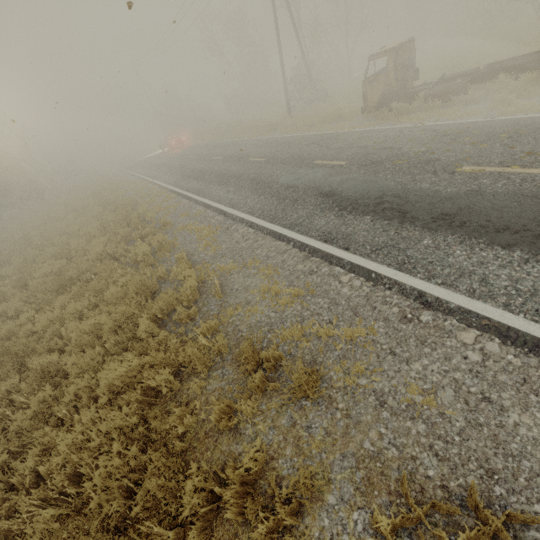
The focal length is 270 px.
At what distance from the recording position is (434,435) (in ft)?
8.87

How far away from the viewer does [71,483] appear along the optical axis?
11.6ft

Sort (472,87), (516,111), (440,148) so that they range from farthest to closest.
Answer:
(472,87)
(516,111)
(440,148)

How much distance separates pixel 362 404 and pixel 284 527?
141cm

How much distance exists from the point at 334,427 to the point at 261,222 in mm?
5615

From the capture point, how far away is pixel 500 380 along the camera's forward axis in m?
2.89

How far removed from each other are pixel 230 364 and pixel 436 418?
2756mm

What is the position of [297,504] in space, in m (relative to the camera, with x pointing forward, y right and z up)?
(2.59, 0.26, -2.26)

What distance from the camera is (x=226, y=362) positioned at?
4301 millimetres

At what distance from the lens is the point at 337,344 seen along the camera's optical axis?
378 cm

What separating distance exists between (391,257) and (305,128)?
14.2m

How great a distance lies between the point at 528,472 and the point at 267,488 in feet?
7.51

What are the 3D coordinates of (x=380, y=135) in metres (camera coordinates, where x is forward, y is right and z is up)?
(10.09, 4.14, 5.03)

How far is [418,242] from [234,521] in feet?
15.3

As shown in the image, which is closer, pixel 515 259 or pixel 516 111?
pixel 515 259

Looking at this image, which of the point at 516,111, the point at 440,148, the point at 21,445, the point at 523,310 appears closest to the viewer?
the point at 523,310

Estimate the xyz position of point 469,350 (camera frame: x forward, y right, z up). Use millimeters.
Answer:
(3219, 2379, -961)

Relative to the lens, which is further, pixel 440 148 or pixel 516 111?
pixel 516 111

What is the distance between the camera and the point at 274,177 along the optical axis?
10.1 meters

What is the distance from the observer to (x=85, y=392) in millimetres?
4605

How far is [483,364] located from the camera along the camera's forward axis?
3.06 meters

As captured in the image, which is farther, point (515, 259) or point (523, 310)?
point (515, 259)

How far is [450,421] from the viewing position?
275 cm
